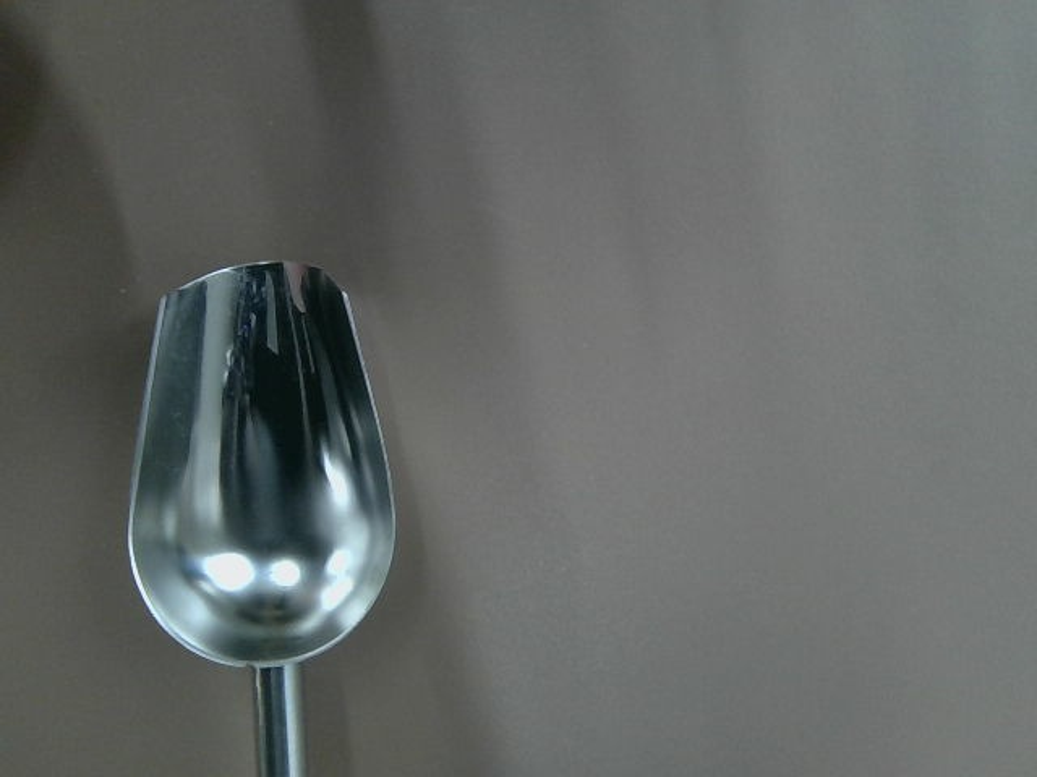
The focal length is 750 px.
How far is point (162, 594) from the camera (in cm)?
27.1
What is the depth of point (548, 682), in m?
0.321
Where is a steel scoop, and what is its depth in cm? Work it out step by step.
Pixel: (264, 526)
Endpoints: (130, 520), (392, 520)
Apparent span = 392 − 130 = 262 px
True span ≈ 9.5 cm
Distance = focal length × true span / apparent span = 750 × 9.5 / 262 = 27.2 cm
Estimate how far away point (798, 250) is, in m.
0.294
